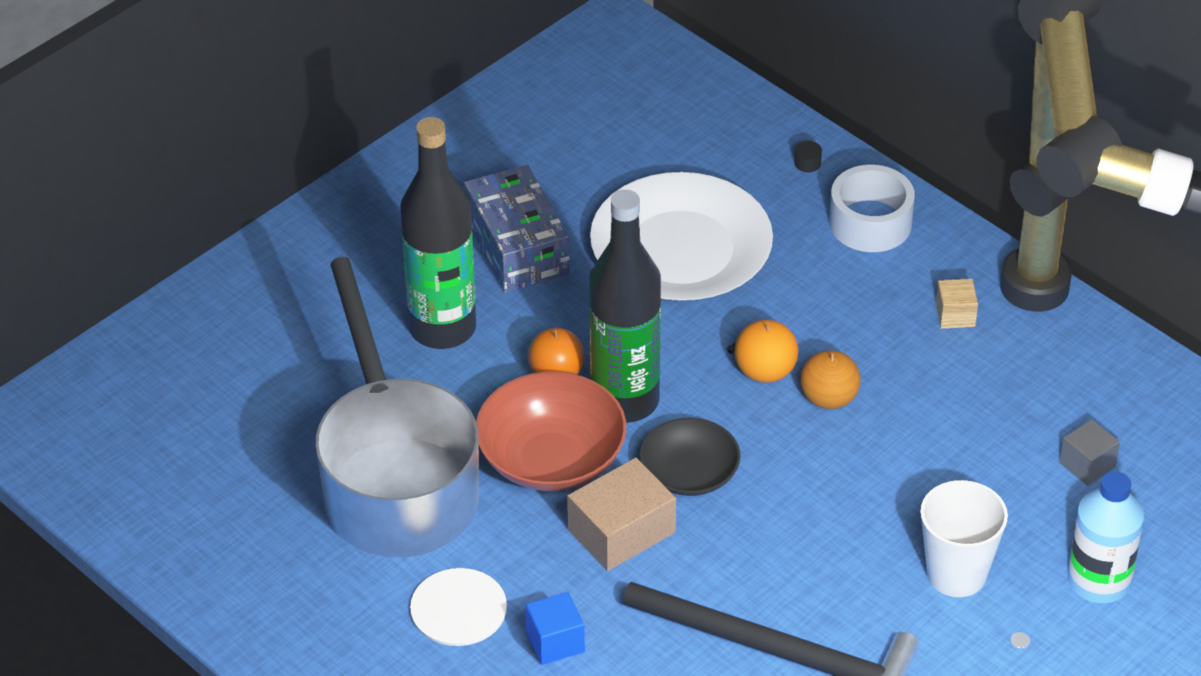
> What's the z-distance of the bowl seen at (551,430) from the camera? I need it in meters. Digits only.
3.4
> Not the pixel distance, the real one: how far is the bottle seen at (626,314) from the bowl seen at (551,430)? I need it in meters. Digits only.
0.2
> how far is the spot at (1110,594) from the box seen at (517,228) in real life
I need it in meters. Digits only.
0.8
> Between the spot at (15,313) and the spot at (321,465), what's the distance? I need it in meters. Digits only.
0.4
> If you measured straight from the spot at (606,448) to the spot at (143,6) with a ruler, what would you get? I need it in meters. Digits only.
0.7
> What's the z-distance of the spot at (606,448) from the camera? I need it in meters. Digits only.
3.4
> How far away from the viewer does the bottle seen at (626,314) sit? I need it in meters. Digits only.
3.3
